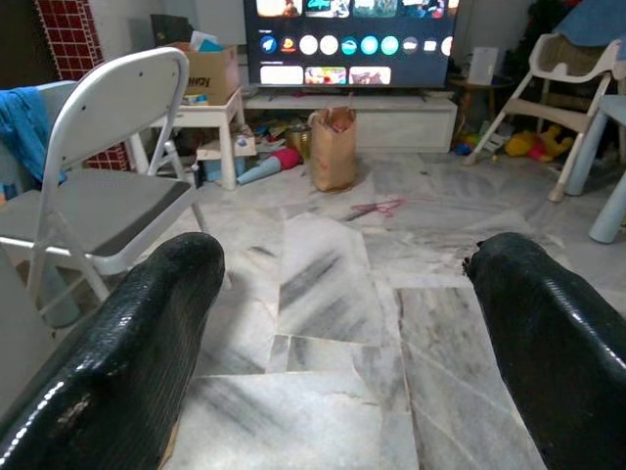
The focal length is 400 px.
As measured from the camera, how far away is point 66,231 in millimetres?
755

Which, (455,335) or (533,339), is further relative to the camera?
(455,335)

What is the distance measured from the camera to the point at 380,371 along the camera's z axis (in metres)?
1.031

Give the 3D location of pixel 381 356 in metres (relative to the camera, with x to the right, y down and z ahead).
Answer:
(0.191, 0.342, 1.070)

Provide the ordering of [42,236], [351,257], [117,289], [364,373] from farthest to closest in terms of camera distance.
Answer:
[351,257], [364,373], [42,236], [117,289]

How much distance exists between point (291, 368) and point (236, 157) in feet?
3.939

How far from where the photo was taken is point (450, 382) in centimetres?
100.3

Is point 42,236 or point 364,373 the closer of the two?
point 42,236

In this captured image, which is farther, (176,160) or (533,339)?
(176,160)

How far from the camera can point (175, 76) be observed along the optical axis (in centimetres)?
91.8

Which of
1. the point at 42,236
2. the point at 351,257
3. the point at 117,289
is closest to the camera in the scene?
the point at 117,289

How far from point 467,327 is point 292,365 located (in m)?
0.525

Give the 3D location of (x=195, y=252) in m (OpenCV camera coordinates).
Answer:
(-0.026, 0.005, 0.089)

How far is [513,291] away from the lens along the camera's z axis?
0.267 ft

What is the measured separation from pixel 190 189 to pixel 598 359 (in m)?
1.080

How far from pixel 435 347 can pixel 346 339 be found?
0.248 meters

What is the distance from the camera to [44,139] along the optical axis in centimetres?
98.0

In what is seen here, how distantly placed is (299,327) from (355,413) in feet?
1.004

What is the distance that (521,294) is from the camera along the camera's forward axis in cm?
7.8

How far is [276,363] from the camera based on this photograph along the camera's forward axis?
1054mm

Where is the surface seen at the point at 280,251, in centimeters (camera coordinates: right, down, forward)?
(-11.6, 7.8, 149.1)

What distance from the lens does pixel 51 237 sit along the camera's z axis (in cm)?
76.6

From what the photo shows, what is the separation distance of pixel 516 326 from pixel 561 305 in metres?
0.014
